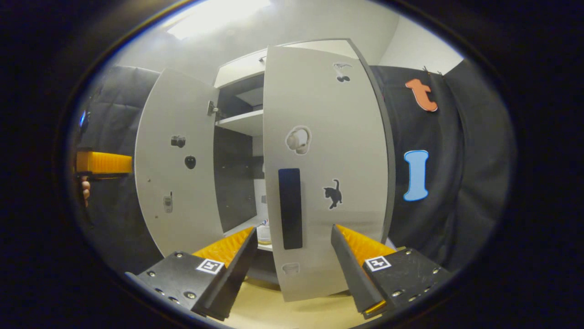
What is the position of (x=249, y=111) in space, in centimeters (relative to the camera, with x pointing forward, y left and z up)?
(63.7, 21.2, 31.2)

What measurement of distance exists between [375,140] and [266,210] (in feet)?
1.98

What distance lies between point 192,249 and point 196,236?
0.05 m

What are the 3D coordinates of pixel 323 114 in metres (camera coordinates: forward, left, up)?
(0.272, -0.062, 0.124)

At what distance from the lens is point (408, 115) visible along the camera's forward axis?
57.8 cm

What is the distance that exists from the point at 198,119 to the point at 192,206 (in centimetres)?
29.6

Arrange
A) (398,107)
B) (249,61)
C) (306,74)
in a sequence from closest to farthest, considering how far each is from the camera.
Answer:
(306,74) → (249,61) → (398,107)

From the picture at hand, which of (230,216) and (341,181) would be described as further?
(230,216)

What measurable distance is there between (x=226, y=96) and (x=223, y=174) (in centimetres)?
35.1

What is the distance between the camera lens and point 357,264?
7.2 centimetres

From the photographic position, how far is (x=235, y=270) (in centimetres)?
7.3

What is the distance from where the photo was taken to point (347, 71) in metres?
0.27

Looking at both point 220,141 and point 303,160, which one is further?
point 220,141

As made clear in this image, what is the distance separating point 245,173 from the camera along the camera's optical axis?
623mm

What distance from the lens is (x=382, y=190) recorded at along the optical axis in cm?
27.6

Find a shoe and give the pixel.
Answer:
[264,230]

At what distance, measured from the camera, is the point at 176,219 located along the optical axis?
0.877 ft

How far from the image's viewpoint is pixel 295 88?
267 millimetres
